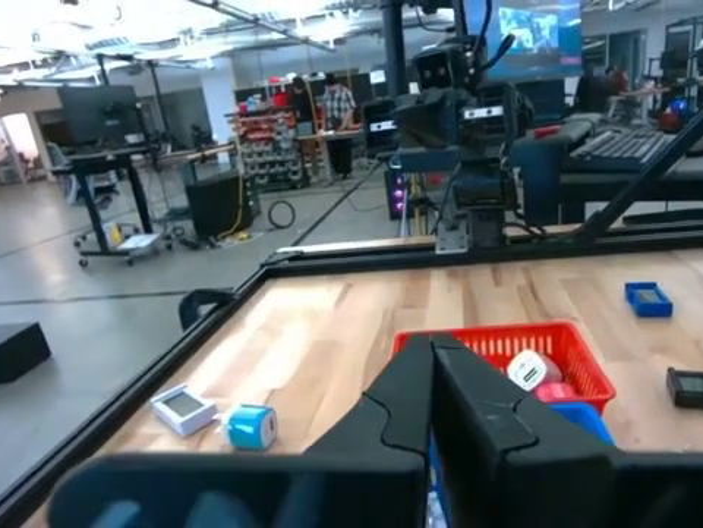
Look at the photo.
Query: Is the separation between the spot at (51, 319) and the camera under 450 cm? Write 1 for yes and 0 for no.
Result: 1
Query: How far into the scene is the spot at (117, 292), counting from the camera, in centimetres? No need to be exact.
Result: The depth is 347 cm.
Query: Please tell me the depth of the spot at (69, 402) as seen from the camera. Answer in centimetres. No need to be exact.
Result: The depth is 216 cm.
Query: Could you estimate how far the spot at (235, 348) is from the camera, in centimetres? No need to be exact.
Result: 57 cm, roughly.
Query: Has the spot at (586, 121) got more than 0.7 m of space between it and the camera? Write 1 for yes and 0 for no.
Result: 1
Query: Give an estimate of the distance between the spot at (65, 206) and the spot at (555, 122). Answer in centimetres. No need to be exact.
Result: Just about 608 cm.
